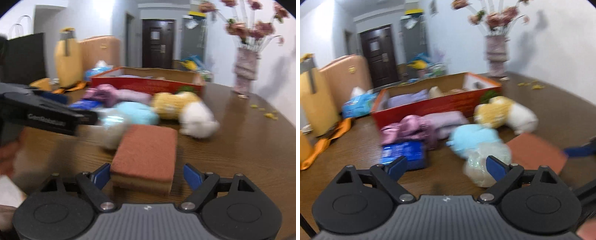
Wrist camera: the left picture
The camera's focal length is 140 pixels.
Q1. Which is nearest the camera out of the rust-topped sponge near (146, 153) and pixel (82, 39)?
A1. The rust-topped sponge near (146, 153) is closest.

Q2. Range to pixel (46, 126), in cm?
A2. Around 10.4 centimeters.

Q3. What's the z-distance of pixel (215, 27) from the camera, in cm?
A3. Roughly 154.1 centimeters from the viewpoint.

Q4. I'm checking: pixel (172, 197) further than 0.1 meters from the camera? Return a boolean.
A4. True

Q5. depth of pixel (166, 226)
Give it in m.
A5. That's 0.042 meters.

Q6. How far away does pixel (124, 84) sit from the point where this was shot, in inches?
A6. About 14.0 inches.

